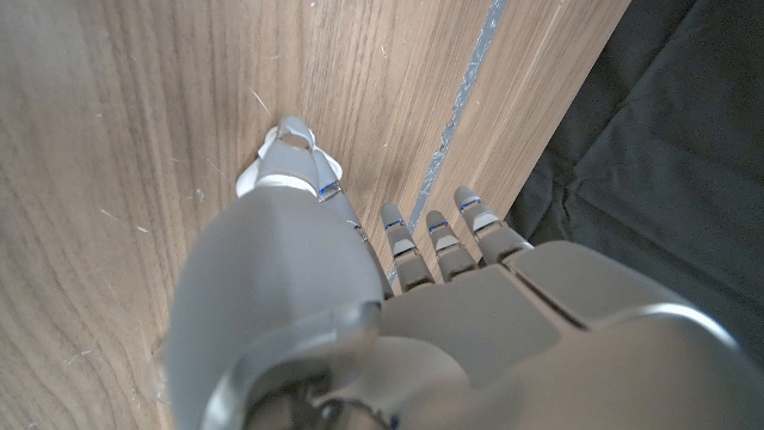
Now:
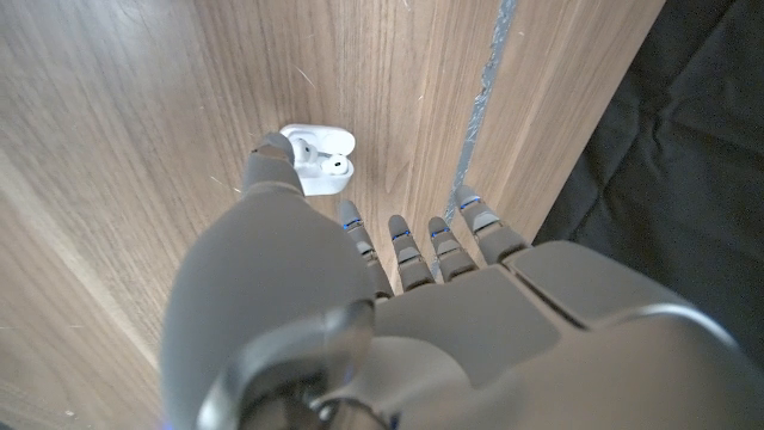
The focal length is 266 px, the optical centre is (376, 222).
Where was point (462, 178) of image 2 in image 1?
[413, 227]
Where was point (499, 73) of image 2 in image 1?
[456, 133]
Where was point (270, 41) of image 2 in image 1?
[219, 51]
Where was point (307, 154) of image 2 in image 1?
hidden
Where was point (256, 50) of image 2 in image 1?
[197, 58]
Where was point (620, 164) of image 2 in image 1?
[538, 224]
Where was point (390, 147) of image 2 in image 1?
[349, 191]
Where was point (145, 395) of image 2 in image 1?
out of view
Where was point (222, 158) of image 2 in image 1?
[123, 186]
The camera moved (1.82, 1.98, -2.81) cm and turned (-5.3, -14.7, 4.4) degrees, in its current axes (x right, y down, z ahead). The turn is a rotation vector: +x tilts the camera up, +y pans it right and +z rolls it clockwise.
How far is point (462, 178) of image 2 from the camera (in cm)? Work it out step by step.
Same point in image 1: (413, 227)
Lens distortion: small
Without the rotation = (413, 227) rotated by (5.3, 14.7, -4.4) degrees = (486, 196)
Shift in x = 486 - 462 = 24 px
Pixels from centre = 486 - 376 = 110 px
Depth = (focal length * move right - pixels from centre * move ahead) / shift = (266 * 1.82 - 110 * (-2.81)) / 24 = (484.12 - (-309.1)) / 24 = 793.22 / 24 = 33.1 cm
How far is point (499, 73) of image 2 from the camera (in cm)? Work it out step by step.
Same point in image 1: (456, 133)
Lens distortion: small, but non-square pixels can throw off triangulation
Depth ~ 26.3 cm
